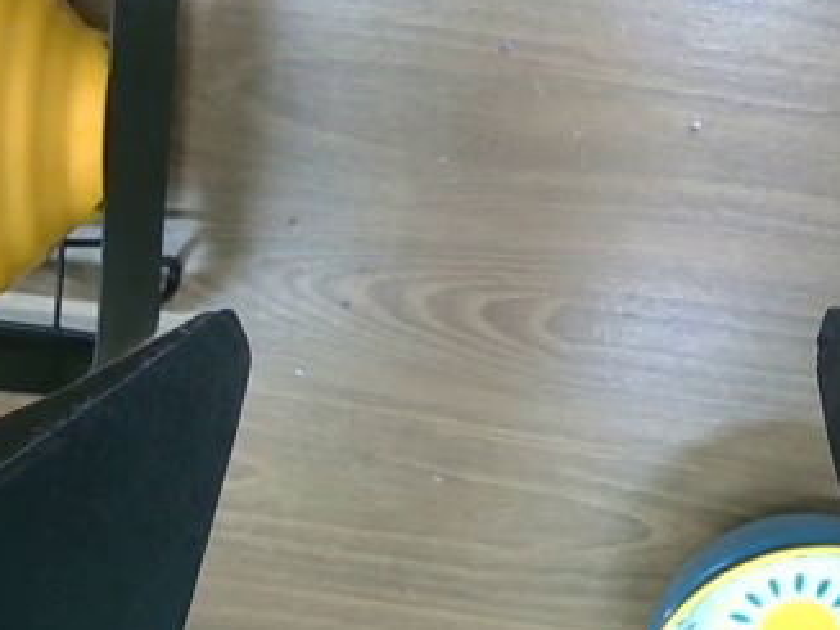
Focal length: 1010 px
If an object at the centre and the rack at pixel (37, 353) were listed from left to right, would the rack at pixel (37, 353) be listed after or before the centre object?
Before
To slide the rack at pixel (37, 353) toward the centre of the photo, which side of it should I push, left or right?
Left
